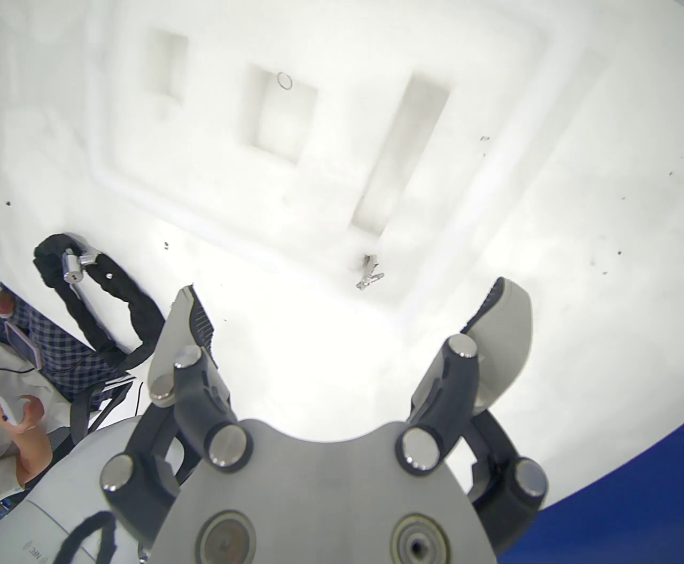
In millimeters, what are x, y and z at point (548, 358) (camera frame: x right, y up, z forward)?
(184, -71, 211)

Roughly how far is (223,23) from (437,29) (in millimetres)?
132

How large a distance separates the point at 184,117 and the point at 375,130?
0.473 ft

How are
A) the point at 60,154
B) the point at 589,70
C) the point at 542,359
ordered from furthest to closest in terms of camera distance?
1. the point at 60,154
2. the point at 542,359
3. the point at 589,70

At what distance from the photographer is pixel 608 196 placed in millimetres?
153

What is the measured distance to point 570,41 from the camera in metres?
0.126

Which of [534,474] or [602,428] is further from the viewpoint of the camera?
[602,428]

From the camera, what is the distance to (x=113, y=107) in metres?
0.193

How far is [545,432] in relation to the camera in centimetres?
24.3

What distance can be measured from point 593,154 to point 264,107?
21.4 centimetres

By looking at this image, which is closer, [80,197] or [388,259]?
[388,259]

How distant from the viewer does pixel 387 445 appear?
5.9 centimetres

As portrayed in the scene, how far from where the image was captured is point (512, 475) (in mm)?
66

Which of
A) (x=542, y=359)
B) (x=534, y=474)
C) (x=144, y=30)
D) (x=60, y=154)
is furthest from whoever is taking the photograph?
(x=60, y=154)

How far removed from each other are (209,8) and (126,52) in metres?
0.081

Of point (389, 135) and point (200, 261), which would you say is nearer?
point (389, 135)

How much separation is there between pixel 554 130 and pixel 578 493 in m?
0.389

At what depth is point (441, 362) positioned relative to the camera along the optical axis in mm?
82

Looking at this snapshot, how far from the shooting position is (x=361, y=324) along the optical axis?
0.252 metres

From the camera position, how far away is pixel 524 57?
118mm

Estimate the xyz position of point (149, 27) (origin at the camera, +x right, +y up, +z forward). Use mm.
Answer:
(-133, 177, 163)

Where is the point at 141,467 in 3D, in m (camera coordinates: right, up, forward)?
(-0.053, -0.052, 0.065)

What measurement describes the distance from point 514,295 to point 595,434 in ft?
0.907
